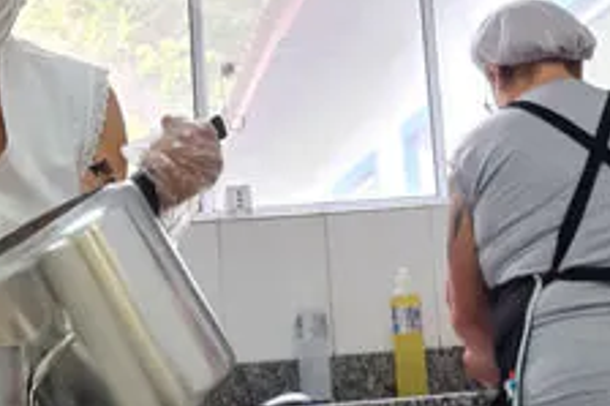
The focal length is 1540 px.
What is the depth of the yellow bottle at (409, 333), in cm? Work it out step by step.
Opposite edges: (402, 268), (412, 396)
True size ~ 26.6 cm
Size in pixels = sqrt((412 - 402)**2 + (396 - 268)**2) = 128 px
Depth = focal length * true size / size in pixels = 1540 * 26.6 / 128 = 320.0 cm
